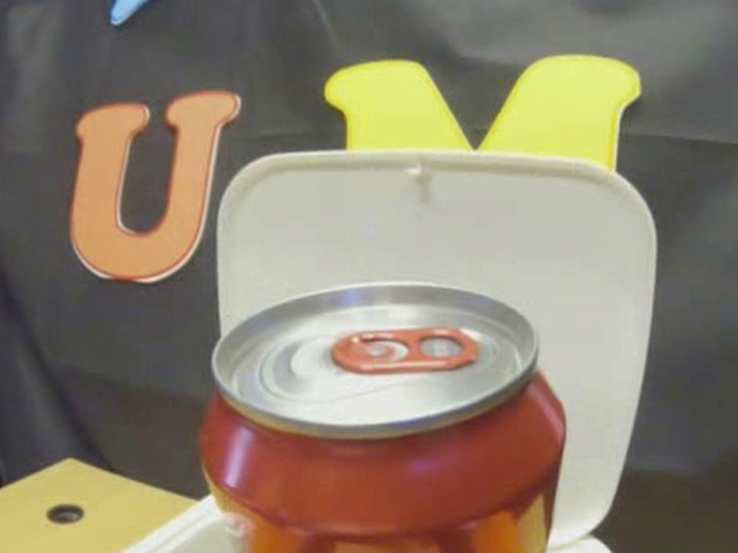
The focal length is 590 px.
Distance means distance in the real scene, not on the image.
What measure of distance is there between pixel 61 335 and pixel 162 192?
33.5 cm

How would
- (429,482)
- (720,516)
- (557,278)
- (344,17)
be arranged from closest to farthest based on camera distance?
1. (429,482)
2. (557,278)
3. (720,516)
4. (344,17)

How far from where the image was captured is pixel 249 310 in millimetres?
267

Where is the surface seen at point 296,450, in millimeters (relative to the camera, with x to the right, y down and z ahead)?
(-11, 29, 81)

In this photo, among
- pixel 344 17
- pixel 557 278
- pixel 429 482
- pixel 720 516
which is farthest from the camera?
pixel 344 17

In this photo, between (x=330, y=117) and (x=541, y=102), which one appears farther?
(x=330, y=117)

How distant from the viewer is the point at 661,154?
513mm

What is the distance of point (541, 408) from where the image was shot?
9.0 centimetres

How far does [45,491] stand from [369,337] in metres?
0.893

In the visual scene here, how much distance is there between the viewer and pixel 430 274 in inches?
9.34

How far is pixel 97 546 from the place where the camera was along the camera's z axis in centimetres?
59.6

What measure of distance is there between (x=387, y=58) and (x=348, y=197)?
0.475m

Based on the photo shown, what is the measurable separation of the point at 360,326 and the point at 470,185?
13.8 cm

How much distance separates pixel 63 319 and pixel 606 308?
0.880 metres

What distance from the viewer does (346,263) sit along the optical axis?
24.9cm

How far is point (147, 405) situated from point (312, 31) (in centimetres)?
64.0

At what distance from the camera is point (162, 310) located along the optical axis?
774 millimetres

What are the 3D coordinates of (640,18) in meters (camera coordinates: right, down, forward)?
(0.289, -0.331, 0.519)

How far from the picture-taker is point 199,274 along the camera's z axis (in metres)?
0.747

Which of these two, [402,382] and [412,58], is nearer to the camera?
[402,382]

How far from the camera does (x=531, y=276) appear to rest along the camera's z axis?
0.223m

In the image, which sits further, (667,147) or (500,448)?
(667,147)

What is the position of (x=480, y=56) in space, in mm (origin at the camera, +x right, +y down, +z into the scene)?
(121, -284, 592)
